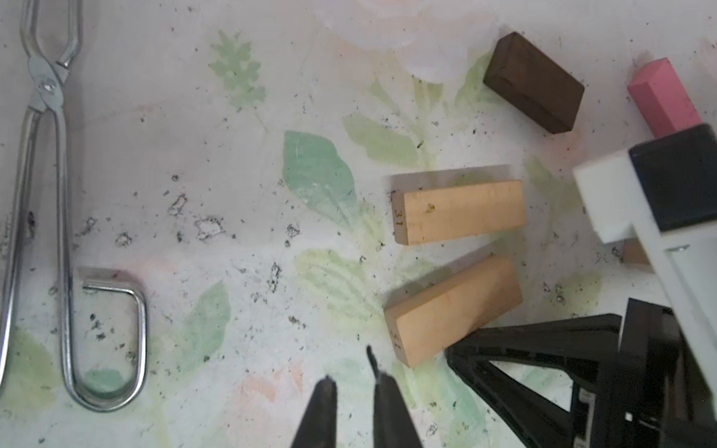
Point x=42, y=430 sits 16.6 centimeters from the camera.
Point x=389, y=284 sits 21.6 centimeters from the camera.
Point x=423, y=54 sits 21.8 centimeters from the camera.
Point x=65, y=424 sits 16.8 centimeters from the camera.
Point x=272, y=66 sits 18.9 centimeters from the camera.
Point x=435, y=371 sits 22.7 centimeters from the camera.
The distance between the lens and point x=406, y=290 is 21.9 centimeters.
